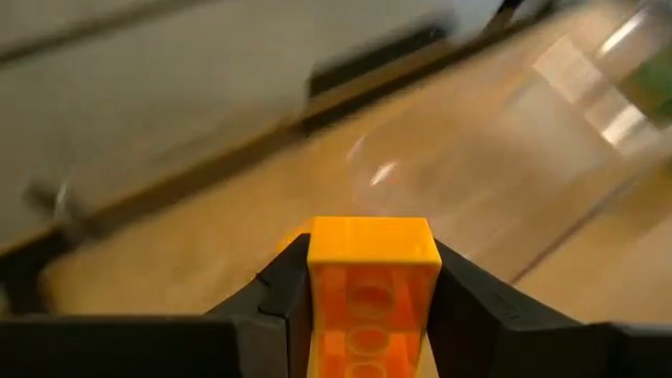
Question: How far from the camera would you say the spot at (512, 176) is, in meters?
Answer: 0.40 m

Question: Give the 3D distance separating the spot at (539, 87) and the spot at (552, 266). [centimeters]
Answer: 24 cm

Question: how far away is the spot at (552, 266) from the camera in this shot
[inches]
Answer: 15 in

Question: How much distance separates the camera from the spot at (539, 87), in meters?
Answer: 0.45 m

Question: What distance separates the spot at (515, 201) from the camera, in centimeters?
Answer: 39 cm

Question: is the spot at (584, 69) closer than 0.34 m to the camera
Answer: nope

